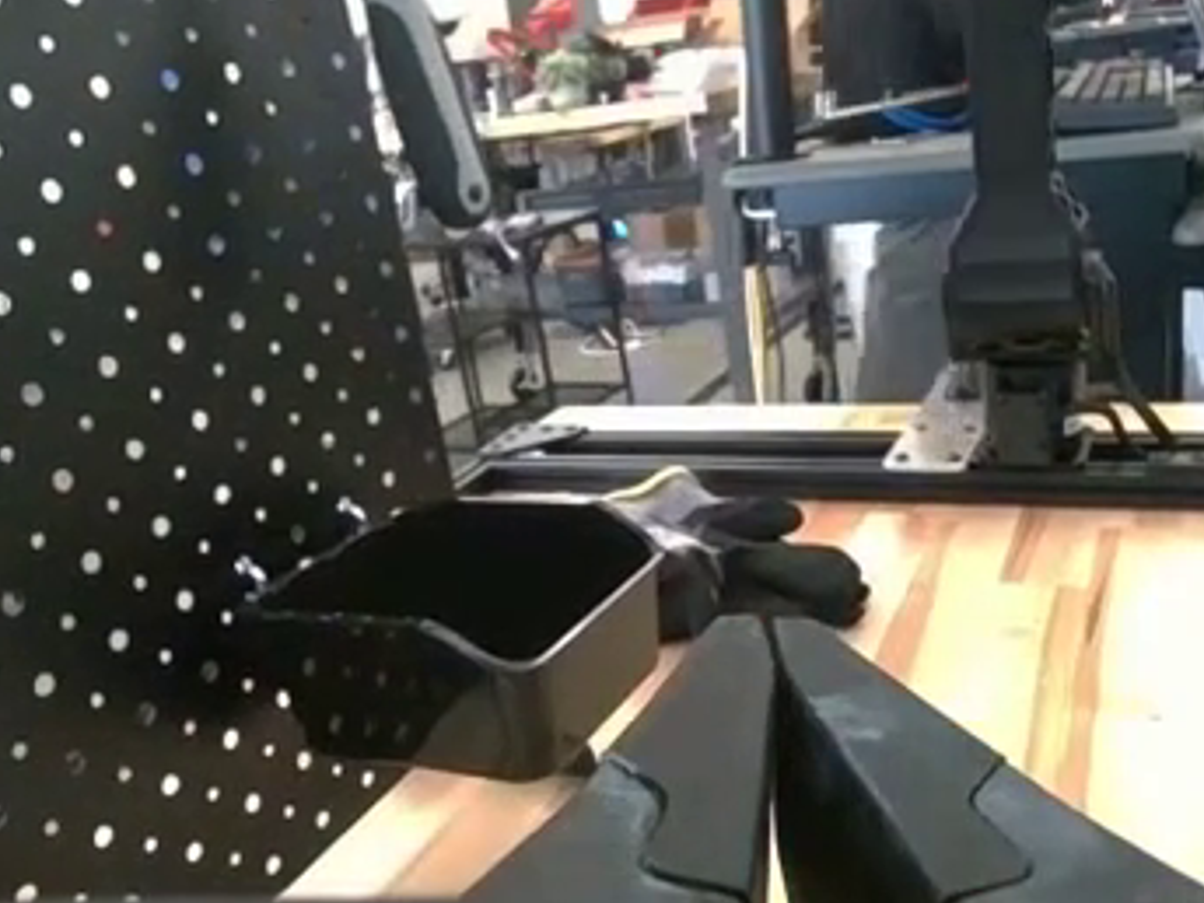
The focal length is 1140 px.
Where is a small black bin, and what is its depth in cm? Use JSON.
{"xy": [456, 642], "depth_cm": 31.5}
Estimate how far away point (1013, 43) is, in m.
0.560
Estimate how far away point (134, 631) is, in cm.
33.8
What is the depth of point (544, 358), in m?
3.621
